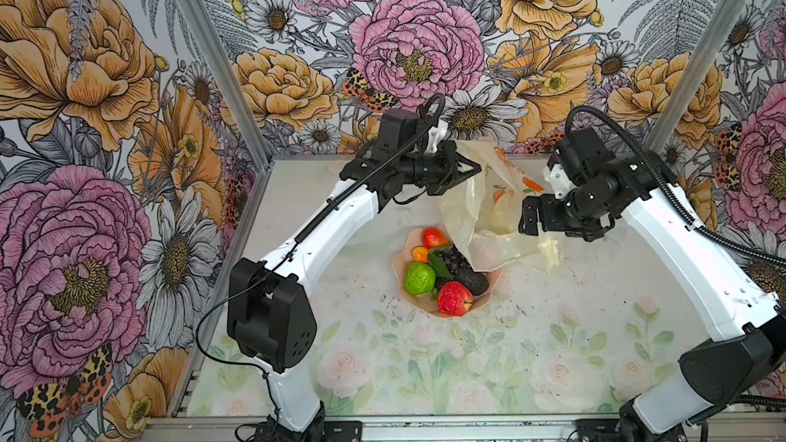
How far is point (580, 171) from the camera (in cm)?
60.0
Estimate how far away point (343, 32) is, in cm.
98.4
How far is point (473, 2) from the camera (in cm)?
93.8
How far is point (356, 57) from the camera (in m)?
1.036
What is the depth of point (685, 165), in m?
1.120
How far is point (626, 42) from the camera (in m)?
1.008
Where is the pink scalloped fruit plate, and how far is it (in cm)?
(403, 256), 96.7 cm
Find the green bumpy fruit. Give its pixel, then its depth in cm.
(420, 278), 87.9 cm
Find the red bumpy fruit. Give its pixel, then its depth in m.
(453, 299), 0.835 m
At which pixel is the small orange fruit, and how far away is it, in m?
(420, 255), 0.947 m
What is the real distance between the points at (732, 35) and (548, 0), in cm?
43.8
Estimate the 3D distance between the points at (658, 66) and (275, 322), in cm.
107.8
